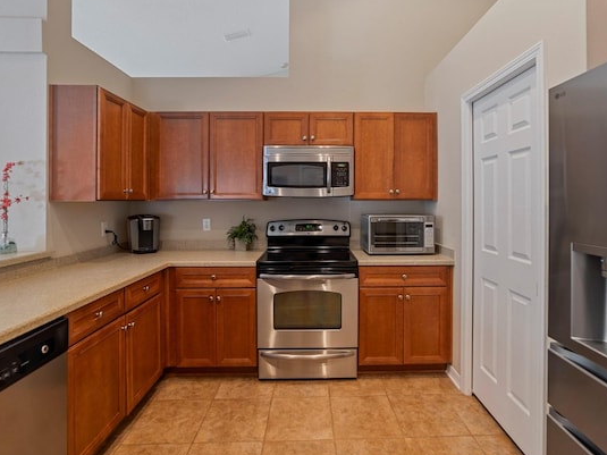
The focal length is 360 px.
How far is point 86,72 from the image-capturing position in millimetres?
2773

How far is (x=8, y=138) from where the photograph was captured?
242 cm

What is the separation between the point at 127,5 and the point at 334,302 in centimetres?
348

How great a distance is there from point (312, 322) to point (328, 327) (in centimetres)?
13

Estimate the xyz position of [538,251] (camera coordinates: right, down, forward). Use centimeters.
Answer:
(115, 12, 169)

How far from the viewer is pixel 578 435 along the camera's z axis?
1230mm

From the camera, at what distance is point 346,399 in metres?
2.57

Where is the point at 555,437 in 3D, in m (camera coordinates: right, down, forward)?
(0.96, 0.79, 1.33)

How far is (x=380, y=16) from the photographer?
3.37 meters

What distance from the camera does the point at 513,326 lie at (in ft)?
6.60

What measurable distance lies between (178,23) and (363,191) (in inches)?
110

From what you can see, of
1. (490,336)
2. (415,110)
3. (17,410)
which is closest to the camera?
(17,410)

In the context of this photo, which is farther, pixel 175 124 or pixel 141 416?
pixel 175 124

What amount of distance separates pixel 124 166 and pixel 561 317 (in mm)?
2863

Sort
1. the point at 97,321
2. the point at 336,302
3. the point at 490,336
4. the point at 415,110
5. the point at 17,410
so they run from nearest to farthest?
the point at 17,410 → the point at 97,321 → the point at 490,336 → the point at 336,302 → the point at 415,110

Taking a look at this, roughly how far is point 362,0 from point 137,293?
10.7 ft

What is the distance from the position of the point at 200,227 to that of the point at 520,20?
300 centimetres

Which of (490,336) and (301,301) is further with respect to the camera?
(301,301)

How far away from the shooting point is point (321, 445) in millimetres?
2103

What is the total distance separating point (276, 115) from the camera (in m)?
3.18

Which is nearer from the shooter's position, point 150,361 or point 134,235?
point 150,361

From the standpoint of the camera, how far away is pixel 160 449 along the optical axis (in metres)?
2.12

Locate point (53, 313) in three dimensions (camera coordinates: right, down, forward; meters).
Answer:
(-1.05, 0.36, 1.59)
